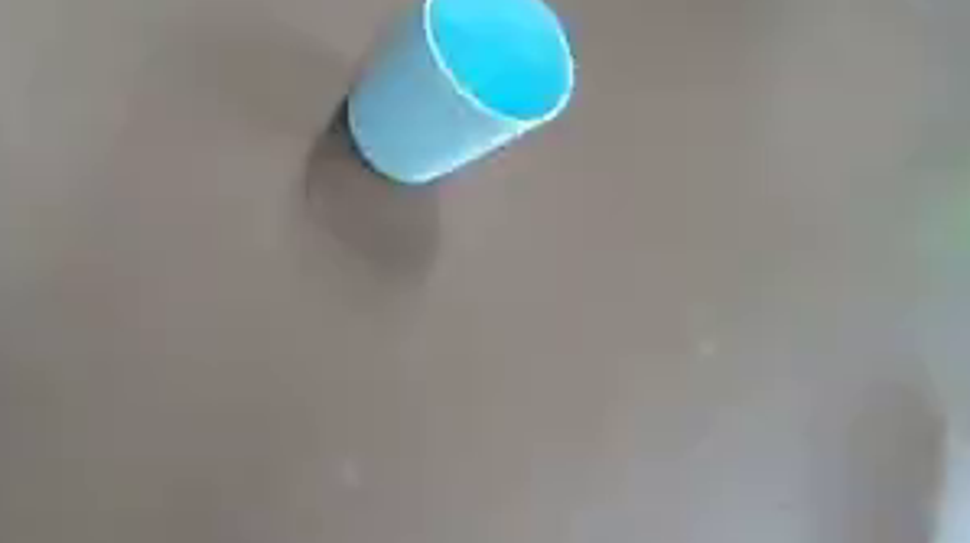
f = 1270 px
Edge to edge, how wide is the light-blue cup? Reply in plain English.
Approximately 6.7 cm.
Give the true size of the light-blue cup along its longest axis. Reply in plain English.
It's 10.2 cm long.
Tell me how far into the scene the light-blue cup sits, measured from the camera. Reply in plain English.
Approximately 51.3 cm.
